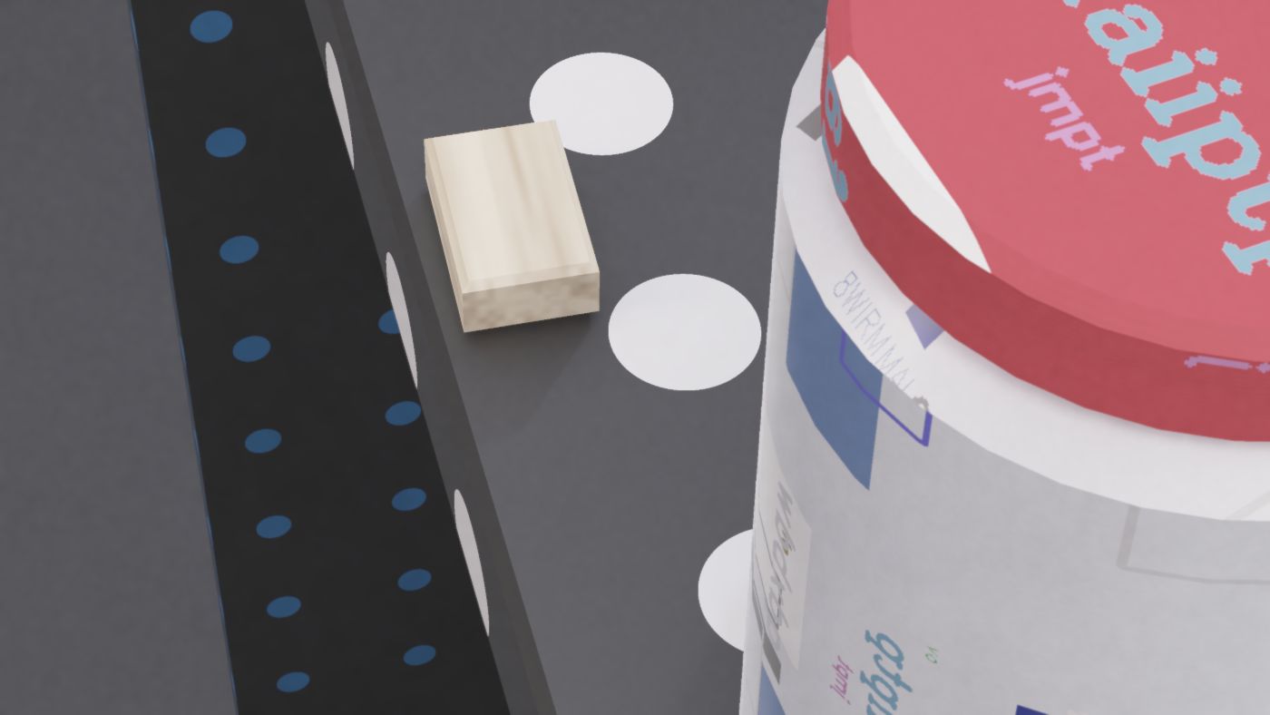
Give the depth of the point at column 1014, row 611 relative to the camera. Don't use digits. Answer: Twenty-nine centimetres.
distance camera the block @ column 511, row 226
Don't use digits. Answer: Forty-four centimetres.
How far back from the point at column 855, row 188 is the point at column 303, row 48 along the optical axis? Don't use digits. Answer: Seventy-three centimetres.
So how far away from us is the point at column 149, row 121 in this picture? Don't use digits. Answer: One hundred two centimetres.
